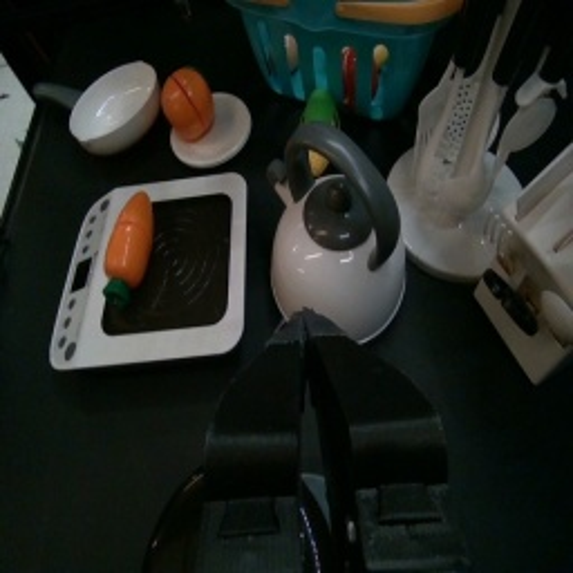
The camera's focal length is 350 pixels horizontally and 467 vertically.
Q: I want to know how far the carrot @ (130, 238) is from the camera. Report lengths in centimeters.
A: 30.9 centimeters
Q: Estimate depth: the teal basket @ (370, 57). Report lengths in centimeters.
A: 35.0 centimeters
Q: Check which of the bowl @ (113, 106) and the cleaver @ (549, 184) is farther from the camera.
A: The bowl
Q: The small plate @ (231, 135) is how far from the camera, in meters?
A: 0.412 meters
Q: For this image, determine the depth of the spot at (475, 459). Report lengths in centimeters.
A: 24.4 centimeters
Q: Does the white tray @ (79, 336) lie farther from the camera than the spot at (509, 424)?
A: Yes
